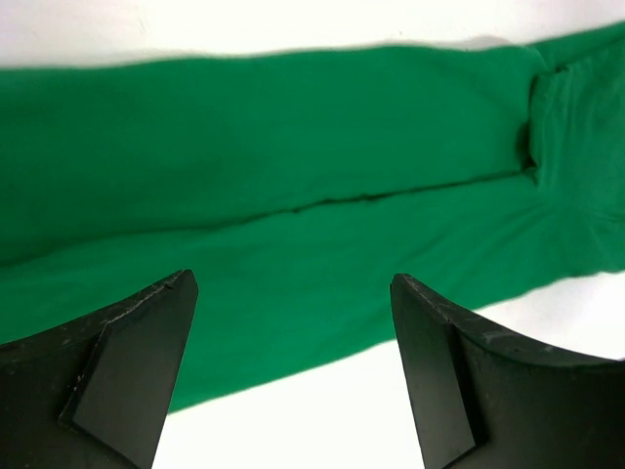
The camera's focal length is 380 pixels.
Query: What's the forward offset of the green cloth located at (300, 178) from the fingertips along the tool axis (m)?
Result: 0.091m
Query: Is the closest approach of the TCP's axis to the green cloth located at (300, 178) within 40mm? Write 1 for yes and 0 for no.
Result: 1
